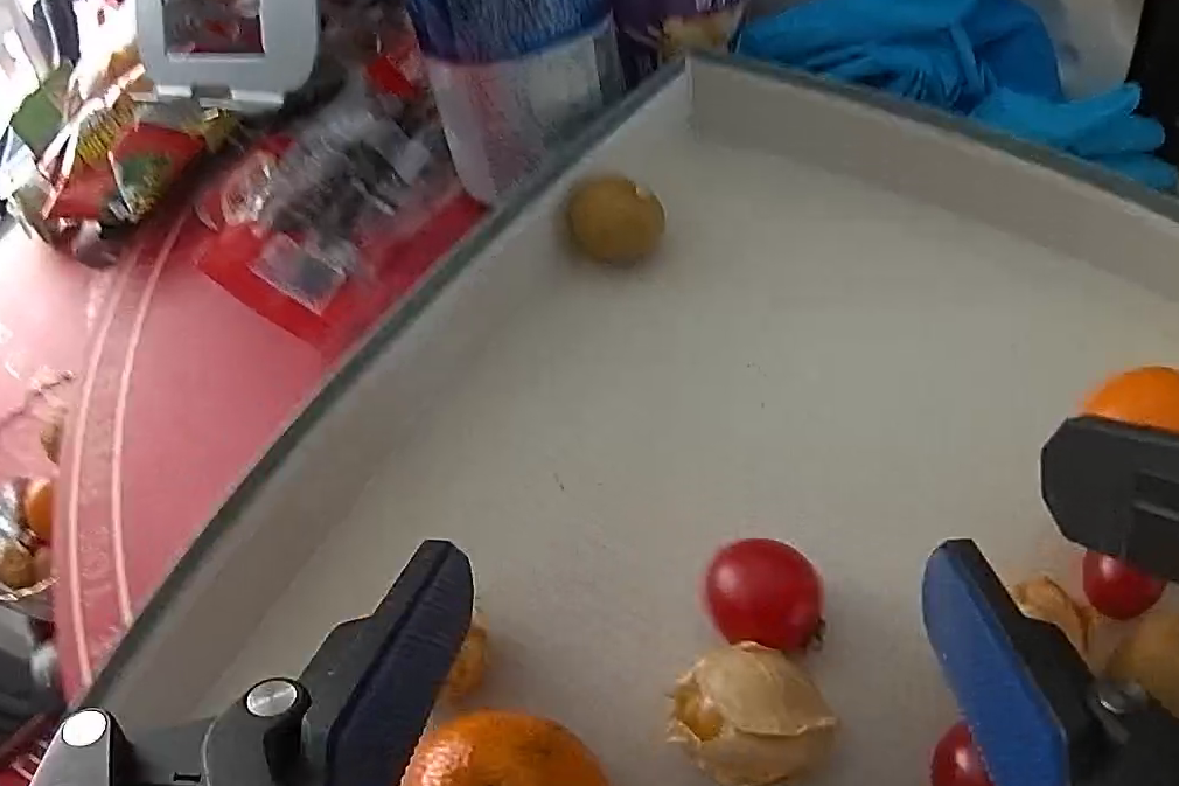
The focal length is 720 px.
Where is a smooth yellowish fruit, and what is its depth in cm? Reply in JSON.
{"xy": [615, 222], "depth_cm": 20.4}
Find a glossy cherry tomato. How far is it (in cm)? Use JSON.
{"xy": [764, 592], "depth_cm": 13.1}
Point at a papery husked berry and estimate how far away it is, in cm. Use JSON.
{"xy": [752, 715], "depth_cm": 11.0}
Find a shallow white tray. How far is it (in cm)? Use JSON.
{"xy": [948, 129], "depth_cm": 21.0}
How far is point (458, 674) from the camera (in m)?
0.133
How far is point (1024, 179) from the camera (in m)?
0.205
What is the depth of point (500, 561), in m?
0.158
